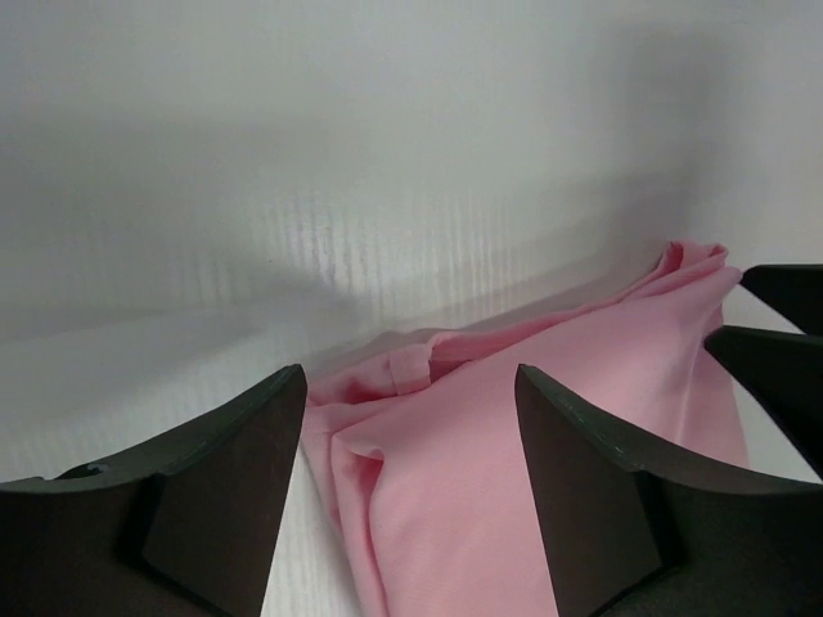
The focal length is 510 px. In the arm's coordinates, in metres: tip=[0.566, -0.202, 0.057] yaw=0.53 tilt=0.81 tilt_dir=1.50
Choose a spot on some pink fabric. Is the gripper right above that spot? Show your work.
Pink fabric: at (413, 437)
Where the gripper would land: (348, 338)
Error right in the picture ≈ 0.010 m
Error up in the picture ≈ -0.030 m
Picture right, in the arm's axes = (cos(yaw), sin(yaw)) = (cos(0.53), sin(0.53)) = (0.863, 0.506)
Picture up, in the arm's axes = (-sin(yaw), cos(yaw)) = (-0.506, 0.863)
Move = error right * picture right + error up * picture up = 0.010 * (0.863, 0.506) + (-0.030) * (-0.506, 0.863) = (0.024, -0.021) m
Target = tip + move = (0.566, -0.202) + (0.024, -0.021) = (0.590, -0.223) m
Length of the move = sqrt(0.024^2 + (-0.021)^2) = 0.032 m
Lined up (within 0.02 m)? 0.032 >= 0.02, so no
